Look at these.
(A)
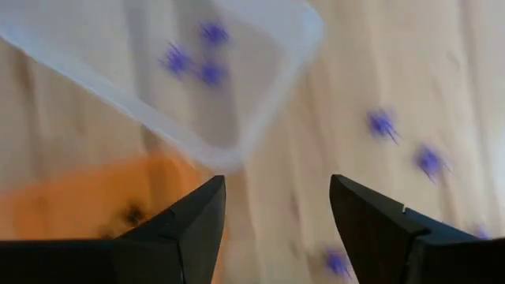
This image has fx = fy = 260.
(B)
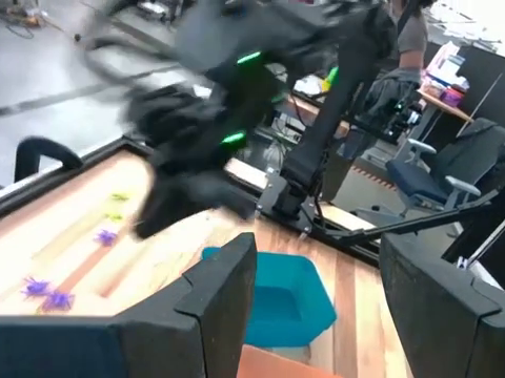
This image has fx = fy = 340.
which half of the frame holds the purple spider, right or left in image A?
right
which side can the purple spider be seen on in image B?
left
